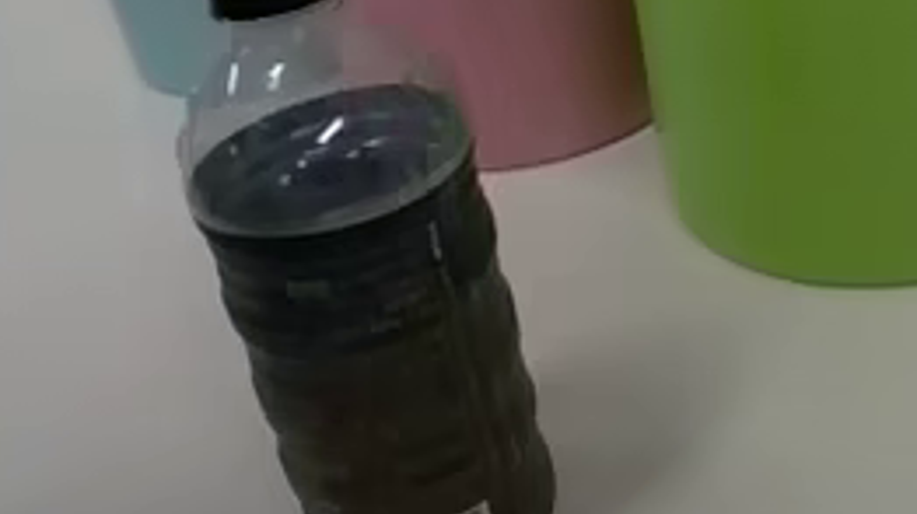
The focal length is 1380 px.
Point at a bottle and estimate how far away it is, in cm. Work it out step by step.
Pixel: (344, 211)
Opposite edges: (221, 286), (484, 198)
Span in pixels = √((484 − 221)² + (286 − 198)²) = 277 px
Physical span ≈ 6.4 cm
Depth = focal length × physical span ÷ span in pixels = 1380 × 6.4 ÷ 277 = 31.9 cm
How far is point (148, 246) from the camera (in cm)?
55.8
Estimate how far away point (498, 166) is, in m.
0.56
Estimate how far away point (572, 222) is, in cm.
51.3
